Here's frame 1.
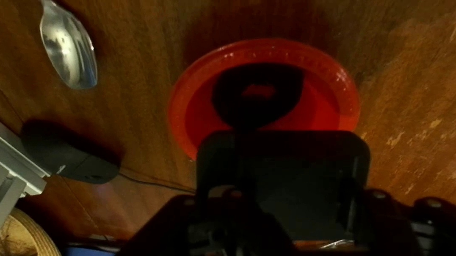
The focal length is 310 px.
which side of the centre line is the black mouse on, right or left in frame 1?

Left.

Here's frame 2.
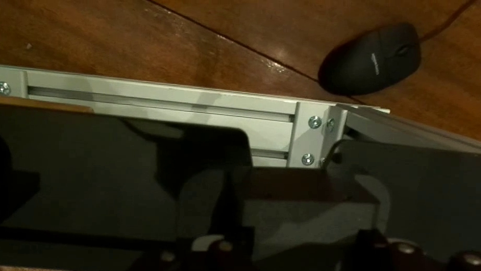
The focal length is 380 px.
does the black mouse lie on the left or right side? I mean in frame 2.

Right.

